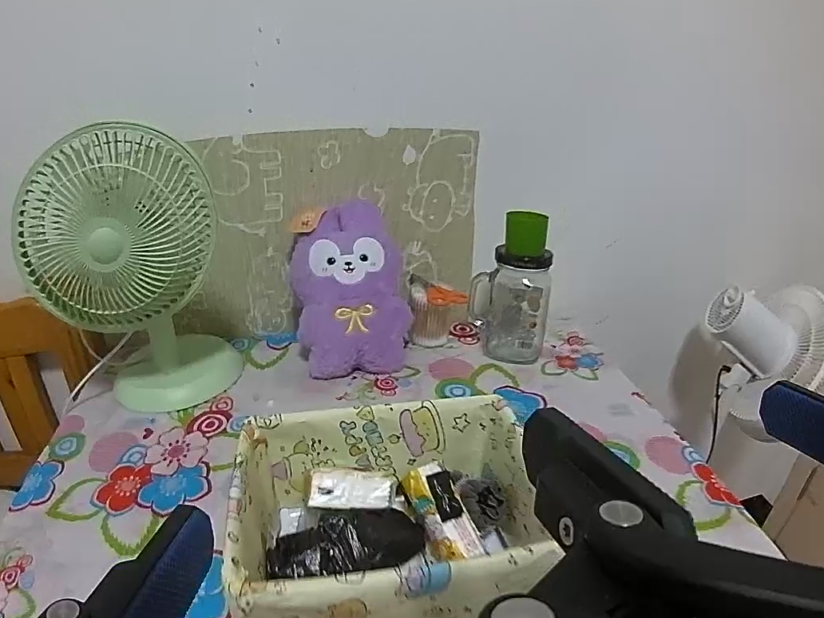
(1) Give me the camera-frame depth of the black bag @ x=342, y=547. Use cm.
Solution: 28.0 centimeters
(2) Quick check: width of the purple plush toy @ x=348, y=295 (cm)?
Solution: 13.5 centimeters
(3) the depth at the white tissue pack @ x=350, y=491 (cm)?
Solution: 29.8 centimeters
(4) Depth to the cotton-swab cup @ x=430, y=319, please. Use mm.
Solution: 636 millimeters
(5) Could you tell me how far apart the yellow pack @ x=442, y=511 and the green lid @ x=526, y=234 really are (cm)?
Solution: 37.0 centimeters
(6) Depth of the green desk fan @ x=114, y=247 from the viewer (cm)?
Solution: 38.0 centimeters
